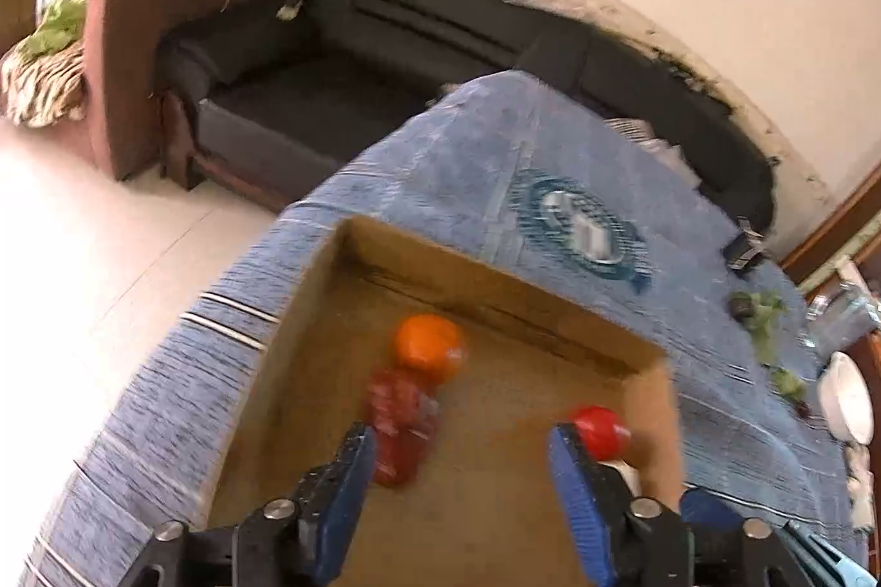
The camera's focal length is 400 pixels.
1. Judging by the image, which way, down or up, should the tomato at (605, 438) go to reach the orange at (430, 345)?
up
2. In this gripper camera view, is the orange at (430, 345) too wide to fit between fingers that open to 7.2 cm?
no
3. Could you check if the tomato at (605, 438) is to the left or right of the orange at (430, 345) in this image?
right
